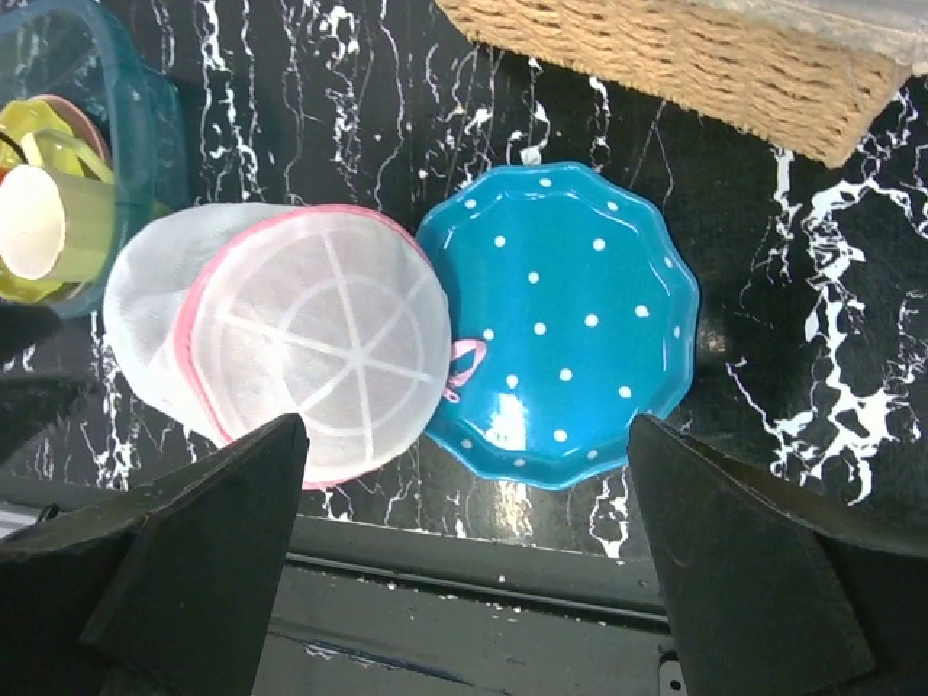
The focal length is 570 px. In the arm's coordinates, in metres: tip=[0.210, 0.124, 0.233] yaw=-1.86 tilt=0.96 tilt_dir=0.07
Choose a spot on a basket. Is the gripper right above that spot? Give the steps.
Basket: at (806, 93)
Going straight down, the gripper lands at: (624, 386)
Offset right in the picture ≈ 0.090 m
Offset up in the picture ≈ 0.126 m
Picture right, in the arm's axes = (cos(yaw), sin(yaw)) = (cos(-1.86), sin(-1.86)) = (-0.285, -0.958)
Picture up, in the arm's axes = (-sin(yaw), cos(yaw)) = (0.958, -0.285)
Move = offset right × picture right + offset up × picture up = 0.090 × (-0.285, -0.958) + 0.126 × (0.958, -0.285) = (0.095, -0.122) m
New position = tip + move = (0.210, 0.124) + (0.095, -0.122) = (0.305, 0.002) m
Distance to move = √(0.095² + (-0.122)²) = 0.155 m
Lined up (within 0.02 m)? 0.155 ≥ 0.02, so no
